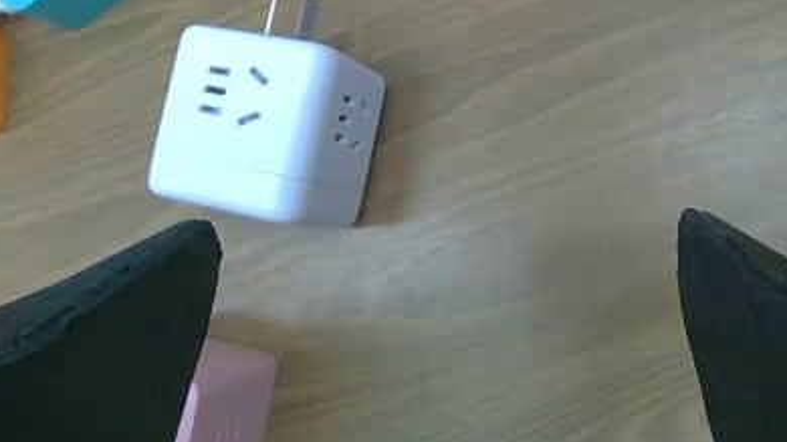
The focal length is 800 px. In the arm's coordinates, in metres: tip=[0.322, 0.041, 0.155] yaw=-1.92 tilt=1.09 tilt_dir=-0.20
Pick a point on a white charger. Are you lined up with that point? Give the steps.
White charger: at (269, 124)
Where the gripper would land, going straight down: (569, 258)
Offset right in the image ~ -0.082 m
Offset up in the image ~ 0.040 m
Image right, in the arm's axes = (cos(yaw), sin(yaw)) = (cos(-1.92), sin(-1.92)) = (-0.342, -0.940)
Image up, in the arm's axes = (-sin(yaw), cos(yaw)) = (0.940, -0.342)
Move = offset right * image right + offset up * image up = -0.082 * (-0.342, -0.940) + 0.040 * (0.940, -0.342) = (0.066, 0.063) m
New position = tip + move = (0.322, 0.041) + (0.066, 0.063) = (0.388, 0.104) m
Length of the move = sqrt(0.066**2 + 0.063**2) = 0.091 m
Lined up (within 0.02 m)? 0.091 >= 0.02, so no
